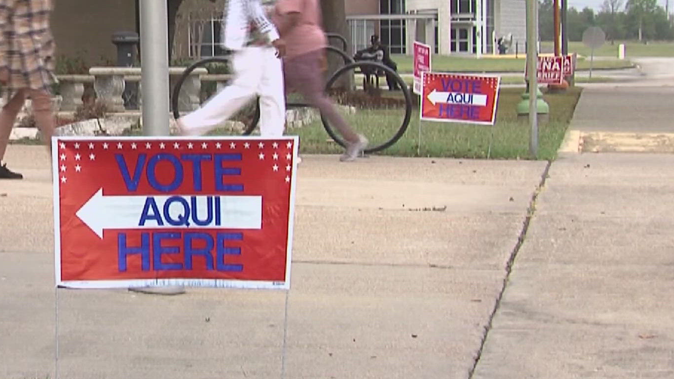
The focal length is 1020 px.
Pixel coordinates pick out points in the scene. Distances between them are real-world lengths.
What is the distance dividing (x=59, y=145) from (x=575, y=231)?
3.71 m

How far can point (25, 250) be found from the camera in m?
6.15

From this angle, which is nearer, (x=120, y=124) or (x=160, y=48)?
(x=160, y=48)

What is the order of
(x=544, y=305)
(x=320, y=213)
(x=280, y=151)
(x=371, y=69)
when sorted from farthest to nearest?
(x=371, y=69)
(x=320, y=213)
(x=544, y=305)
(x=280, y=151)

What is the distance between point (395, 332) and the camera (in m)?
4.68

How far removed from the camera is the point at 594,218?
22.8 ft

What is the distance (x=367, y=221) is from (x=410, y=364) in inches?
104

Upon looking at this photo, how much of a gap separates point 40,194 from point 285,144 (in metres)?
4.16

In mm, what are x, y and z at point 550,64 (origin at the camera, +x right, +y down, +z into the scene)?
(4702, -2760, 22251)

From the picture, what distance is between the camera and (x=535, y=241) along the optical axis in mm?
6336

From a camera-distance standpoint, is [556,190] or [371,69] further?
[371,69]

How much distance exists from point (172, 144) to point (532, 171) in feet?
18.0

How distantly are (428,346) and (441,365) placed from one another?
0.24 meters

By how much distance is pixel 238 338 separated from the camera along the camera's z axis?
4634mm

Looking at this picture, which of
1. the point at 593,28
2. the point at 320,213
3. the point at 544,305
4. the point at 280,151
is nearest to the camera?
the point at 280,151

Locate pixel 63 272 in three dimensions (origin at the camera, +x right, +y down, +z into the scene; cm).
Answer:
(-107, 33, 405)

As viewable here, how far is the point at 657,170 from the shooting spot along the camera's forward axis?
29.7ft

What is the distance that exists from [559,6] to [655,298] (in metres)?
20.9

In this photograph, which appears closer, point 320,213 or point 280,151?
point 280,151

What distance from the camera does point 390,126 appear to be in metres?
11.5

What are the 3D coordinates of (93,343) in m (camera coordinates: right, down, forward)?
(-1.07, 0.68, 4.59)

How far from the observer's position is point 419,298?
520 centimetres

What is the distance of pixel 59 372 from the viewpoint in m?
4.20
